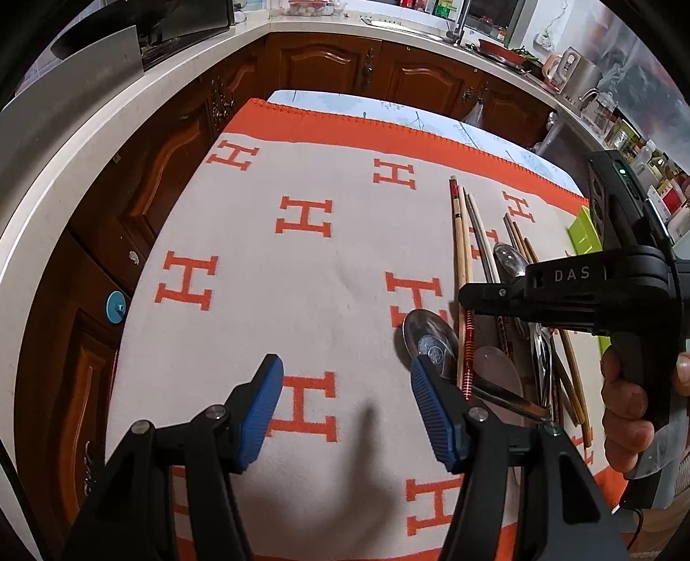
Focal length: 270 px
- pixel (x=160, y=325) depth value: 158 millimetres
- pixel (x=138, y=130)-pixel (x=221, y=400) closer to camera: pixel (x=221, y=400)
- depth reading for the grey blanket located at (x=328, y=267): 204 millimetres
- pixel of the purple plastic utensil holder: purple plastic utensil holder not found
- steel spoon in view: yes
